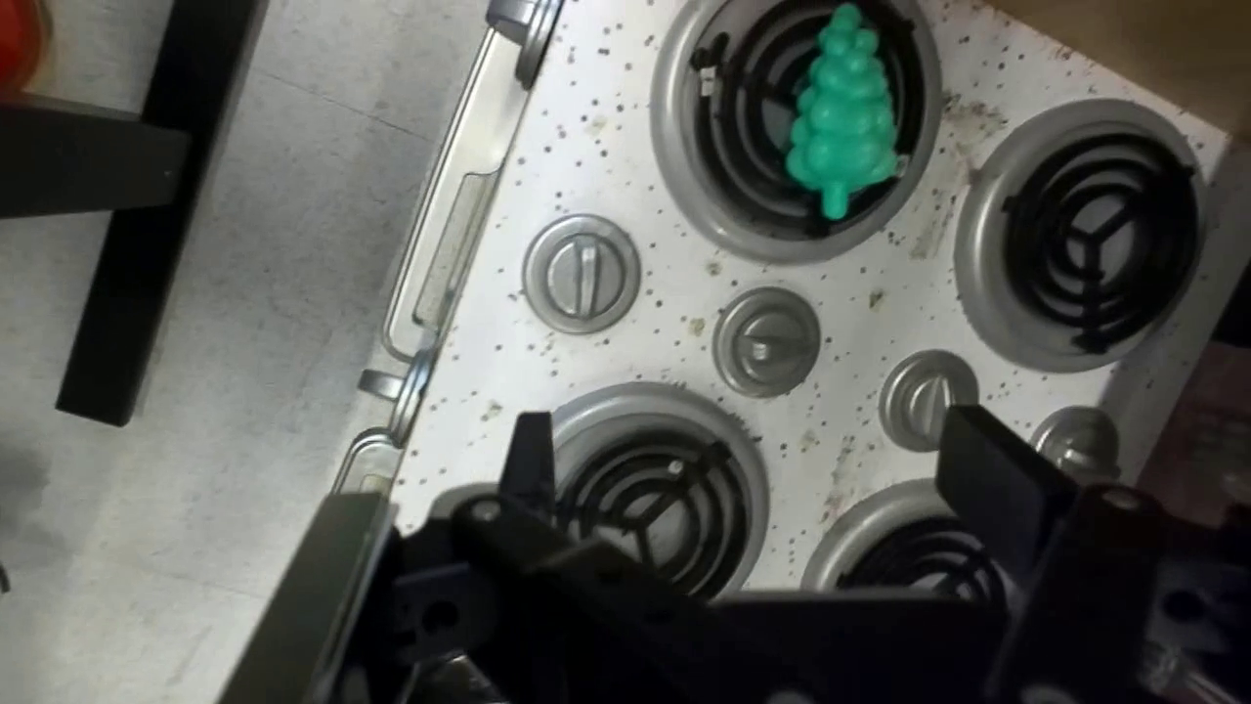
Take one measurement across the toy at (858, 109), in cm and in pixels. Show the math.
Physical size ≈ 4.0 cm
Endpoints: (793, 119), (894, 104)
Apparent size = √((894 − 793)² + (119 − 104)²) = 102 px
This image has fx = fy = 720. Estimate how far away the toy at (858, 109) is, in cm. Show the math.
Depth = focal length × physical size ÷ apparent size = 720 × 4.0 ÷ 102 = 28.2 cm
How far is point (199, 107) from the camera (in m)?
0.753
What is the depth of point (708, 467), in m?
0.345
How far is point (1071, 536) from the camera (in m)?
0.101
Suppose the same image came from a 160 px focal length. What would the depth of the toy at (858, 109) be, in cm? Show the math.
Depth = focal length × physical size ÷ apparent size = 160 × 4.0 ÷ 102 = 6.3 cm
